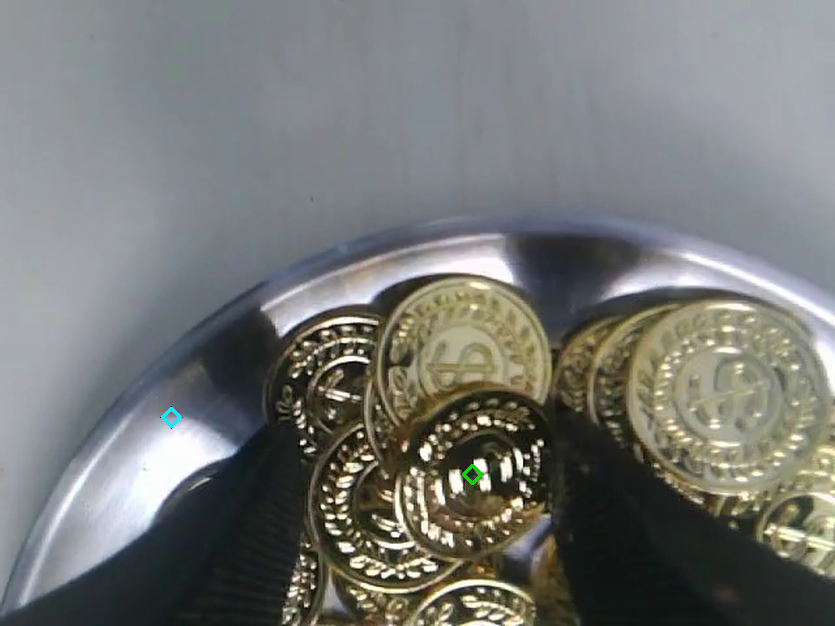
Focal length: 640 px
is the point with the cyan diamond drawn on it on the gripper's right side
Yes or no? no
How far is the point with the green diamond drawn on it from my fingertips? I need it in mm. 10 mm
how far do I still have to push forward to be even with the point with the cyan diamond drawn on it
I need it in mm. 10 mm
